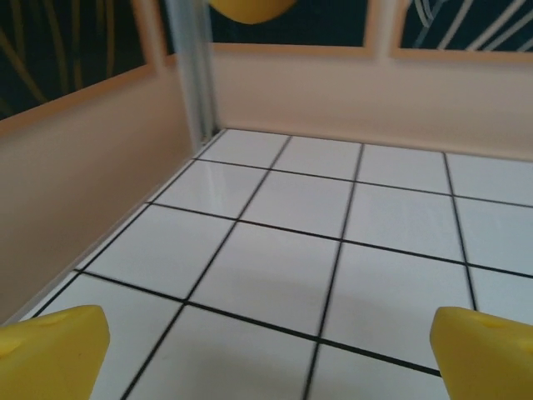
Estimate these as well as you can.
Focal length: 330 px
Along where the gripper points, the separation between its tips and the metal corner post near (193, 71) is 43.4 centimetres.
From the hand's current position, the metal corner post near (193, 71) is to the left.
